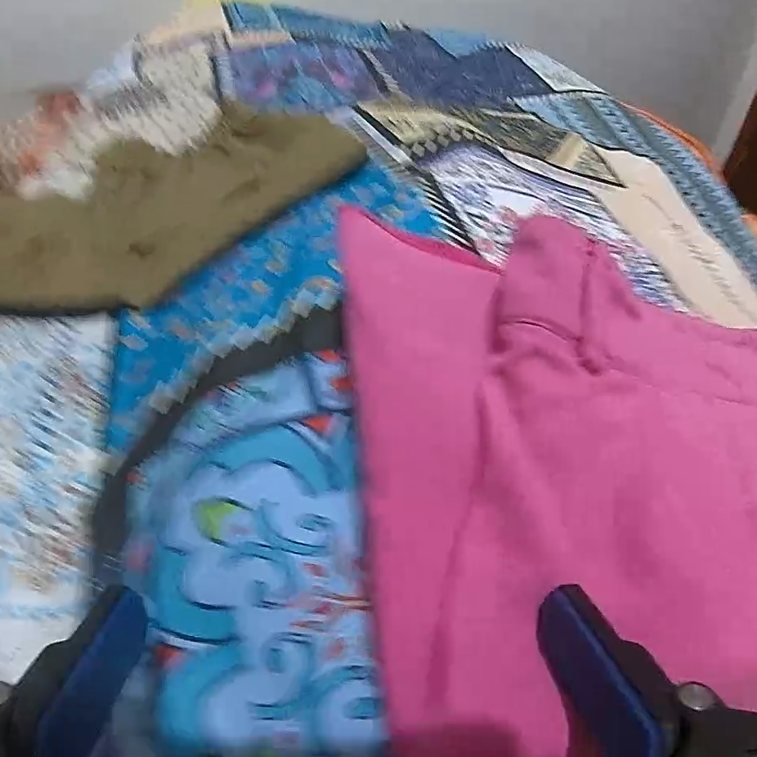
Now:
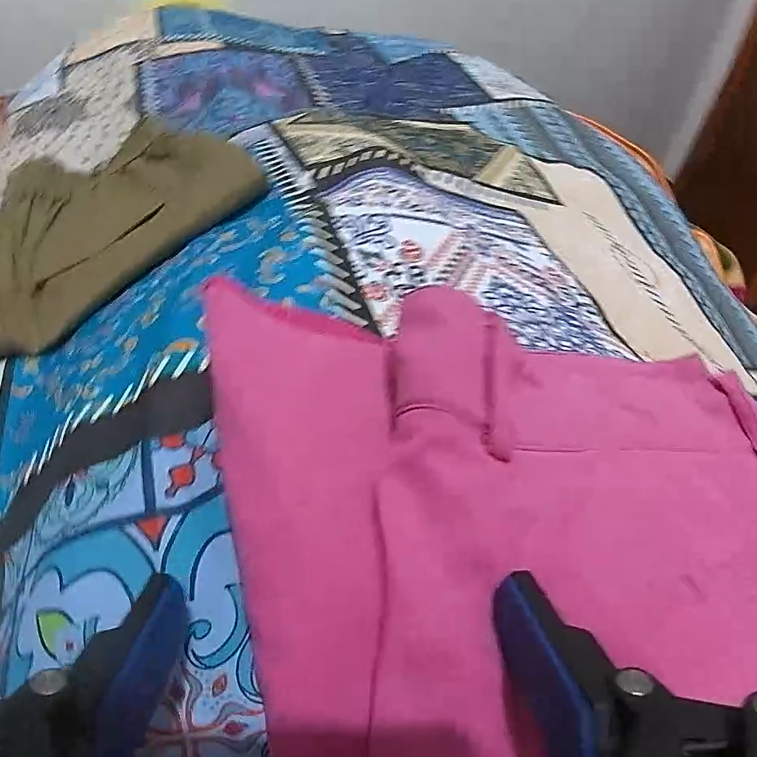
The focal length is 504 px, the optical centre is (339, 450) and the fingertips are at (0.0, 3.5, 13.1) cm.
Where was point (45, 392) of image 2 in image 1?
[161, 335]
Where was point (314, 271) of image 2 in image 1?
[431, 226]
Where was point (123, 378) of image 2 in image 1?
[258, 310]
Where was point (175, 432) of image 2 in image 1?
[327, 348]
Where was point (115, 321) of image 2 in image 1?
[235, 270]
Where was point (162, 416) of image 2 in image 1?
[310, 337]
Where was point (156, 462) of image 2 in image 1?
[314, 370]
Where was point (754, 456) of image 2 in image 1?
out of view
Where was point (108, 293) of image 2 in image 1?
[213, 253]
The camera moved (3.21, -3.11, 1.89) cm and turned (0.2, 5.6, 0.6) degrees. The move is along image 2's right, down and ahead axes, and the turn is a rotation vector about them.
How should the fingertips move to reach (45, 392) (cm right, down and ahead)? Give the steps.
In image 1: (161, 335)
Lens distortion: too large to triangulate
Depth ≈ 23.7 cm
Right of the camera ≈ -15.9 cm
Down from the camera ≈ -3.1 cm
Offset = (right, down, depth) − fingertips = (-15.9, -3.1, 23.7) − (0.0, 3.5, 13.1) = (-15.9, -6.6, 10.6) cm
Between the fingers? no
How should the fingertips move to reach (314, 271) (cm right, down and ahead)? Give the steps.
In image 1: (431, 226)
Lens distortion: too large to triangulate
Depth ≈ 20.9 cm
Right of the camera ≈ -1.1 cm
Down from the camera ≈ -7.7 cm
Offset = (right, down, depth) − fingertips = (-1.1, -7.7, 20.9) − (0.0, 3.5, 13.1) = (-1.1, -11.2, 7.8) cm
Between the fingers? no
